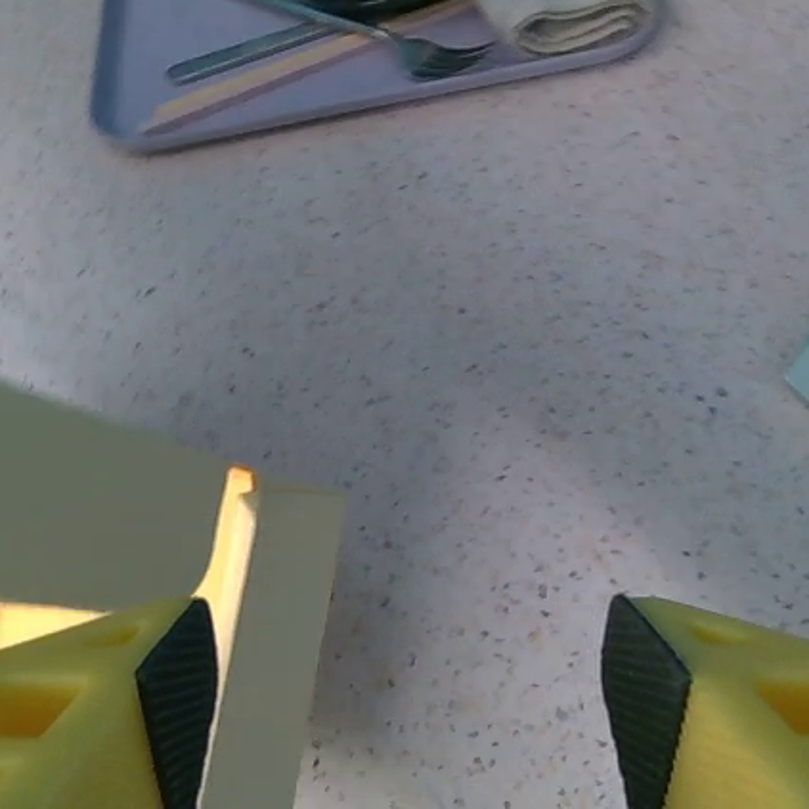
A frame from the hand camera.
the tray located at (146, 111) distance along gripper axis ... 14.1 in
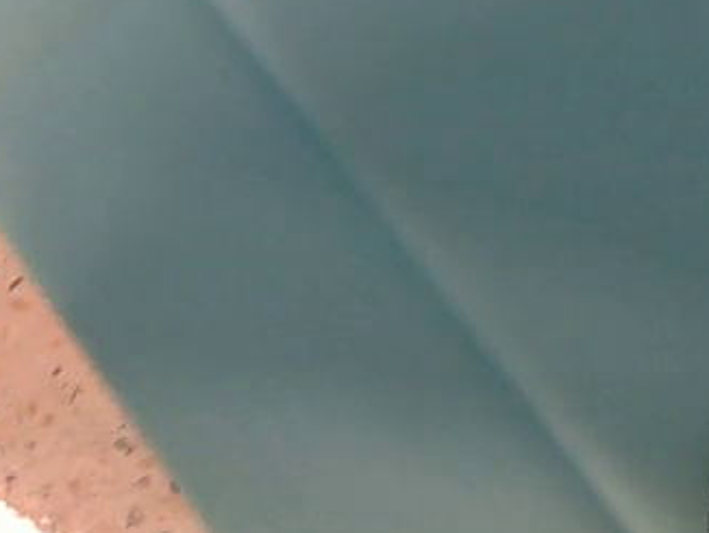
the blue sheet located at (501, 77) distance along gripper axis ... 1.4 in
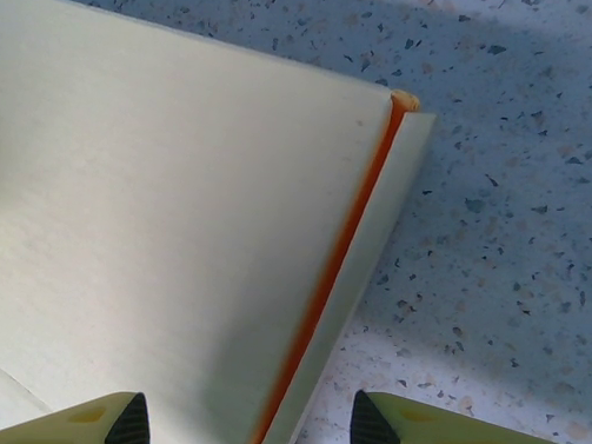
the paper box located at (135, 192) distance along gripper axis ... 1.4 in
